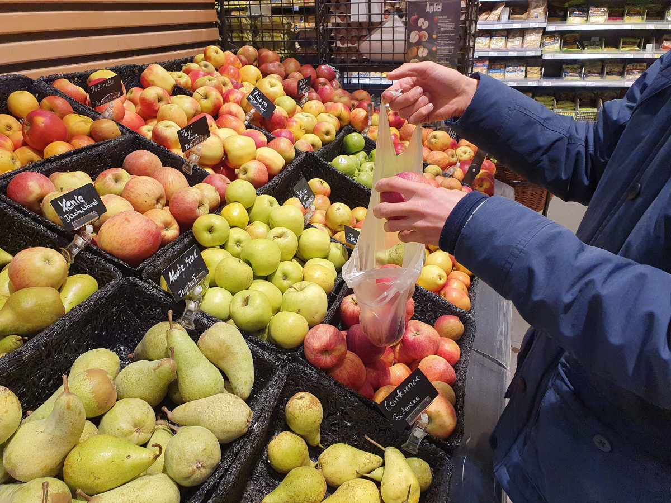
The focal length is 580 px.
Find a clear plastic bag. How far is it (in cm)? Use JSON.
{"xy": [384, 249], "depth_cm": 91.9}
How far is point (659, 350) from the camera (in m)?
0.537
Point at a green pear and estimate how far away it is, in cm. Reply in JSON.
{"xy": [46, 439], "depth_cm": 65.9}
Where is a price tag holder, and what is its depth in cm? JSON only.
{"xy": [408, 400], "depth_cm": 80.4}
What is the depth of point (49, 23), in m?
1.349
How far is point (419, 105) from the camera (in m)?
0.955
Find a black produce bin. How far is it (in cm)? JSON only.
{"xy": [428, 316], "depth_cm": 109.5}
